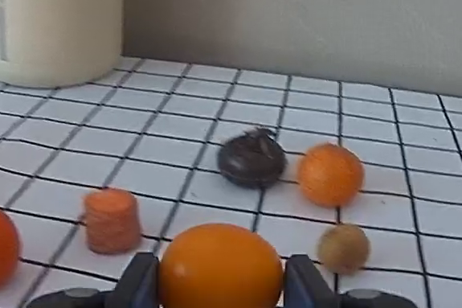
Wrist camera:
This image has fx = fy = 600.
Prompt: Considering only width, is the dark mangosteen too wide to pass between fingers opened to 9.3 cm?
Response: no

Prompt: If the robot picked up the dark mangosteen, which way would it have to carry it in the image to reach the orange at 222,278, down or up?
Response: down

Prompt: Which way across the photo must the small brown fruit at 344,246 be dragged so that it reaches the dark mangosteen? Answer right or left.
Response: left

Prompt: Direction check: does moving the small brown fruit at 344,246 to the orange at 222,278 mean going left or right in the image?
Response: left

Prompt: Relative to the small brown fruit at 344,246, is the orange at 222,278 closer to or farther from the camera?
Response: closer

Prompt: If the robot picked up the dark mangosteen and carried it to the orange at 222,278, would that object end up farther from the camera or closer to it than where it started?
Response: closer

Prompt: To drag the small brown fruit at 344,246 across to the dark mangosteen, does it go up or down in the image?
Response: up

